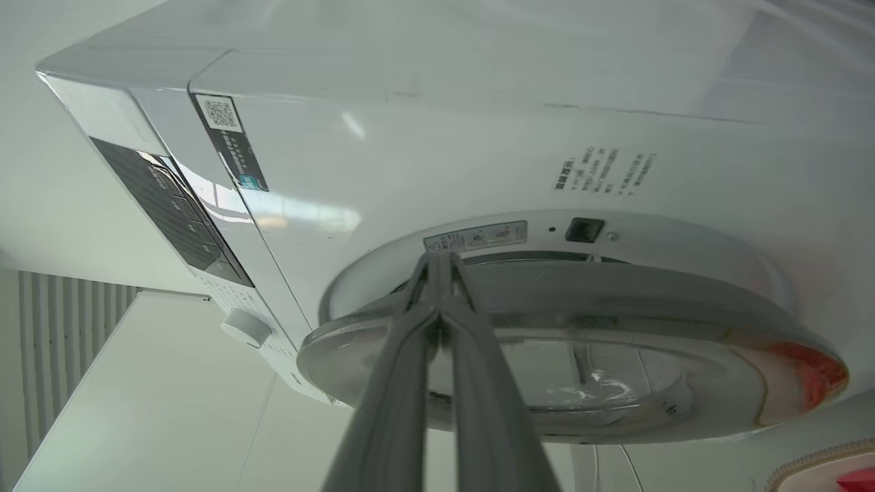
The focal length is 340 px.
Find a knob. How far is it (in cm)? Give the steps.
Pixel: (246, 329)
Edges: (225, 316), (266, 339)
Size in the image = sqrt((266 - 225)^2 + (339 - 316)^2) = 47 px
True size ≈ 5.2 cm
Distance = focal length * true size / size in the image = 340 * 5.2 / 47 = 37.6 cm
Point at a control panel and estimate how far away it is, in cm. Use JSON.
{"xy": [171, 204], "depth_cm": 25.7}
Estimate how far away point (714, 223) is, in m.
0.221
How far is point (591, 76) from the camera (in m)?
0.201
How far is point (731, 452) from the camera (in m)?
0.615
